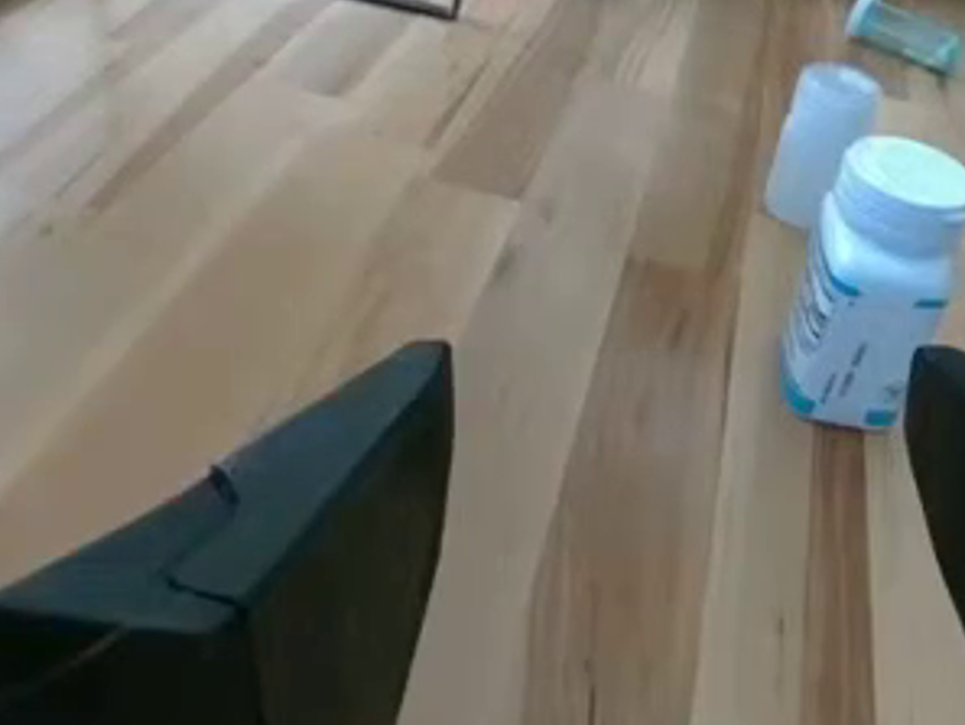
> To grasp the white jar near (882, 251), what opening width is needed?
4.1 centimeters.
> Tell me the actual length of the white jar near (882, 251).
8.8 centimeters.
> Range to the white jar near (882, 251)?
30.0 centimeters.
